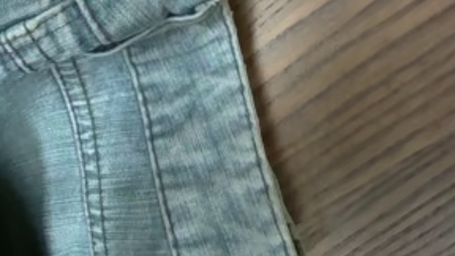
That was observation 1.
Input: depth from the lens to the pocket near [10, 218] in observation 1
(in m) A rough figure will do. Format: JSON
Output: {"answer_m": 0.22}
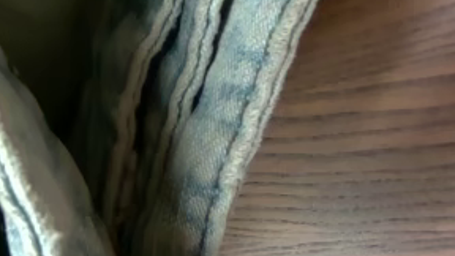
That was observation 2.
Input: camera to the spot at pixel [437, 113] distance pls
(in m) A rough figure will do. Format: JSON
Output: {"answer_m": 0.23}
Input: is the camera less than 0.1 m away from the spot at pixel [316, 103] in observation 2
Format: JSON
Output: {"answer": false}
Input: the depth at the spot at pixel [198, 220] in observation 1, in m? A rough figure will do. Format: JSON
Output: {"answer_m": 0.21}
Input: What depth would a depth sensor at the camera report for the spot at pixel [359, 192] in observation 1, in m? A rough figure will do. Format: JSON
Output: {"answer_m": 0.22}
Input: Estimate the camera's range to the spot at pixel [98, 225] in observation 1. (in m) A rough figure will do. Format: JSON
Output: {"answer_m": 0.21}
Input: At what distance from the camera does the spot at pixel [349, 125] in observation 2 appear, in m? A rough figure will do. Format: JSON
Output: {"answer_m": 0.24}
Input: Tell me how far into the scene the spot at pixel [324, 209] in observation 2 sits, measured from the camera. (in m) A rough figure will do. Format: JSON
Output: {"answer_m": 0.25}
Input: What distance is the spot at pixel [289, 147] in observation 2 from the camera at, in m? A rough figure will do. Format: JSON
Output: {"answer_m": 0.25}
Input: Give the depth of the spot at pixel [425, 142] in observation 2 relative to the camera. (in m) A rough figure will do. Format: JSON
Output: {"answer_m": 0.23}
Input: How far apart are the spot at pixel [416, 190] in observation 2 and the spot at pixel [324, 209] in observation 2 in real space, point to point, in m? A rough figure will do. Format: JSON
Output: {"answer_m": 0.04}
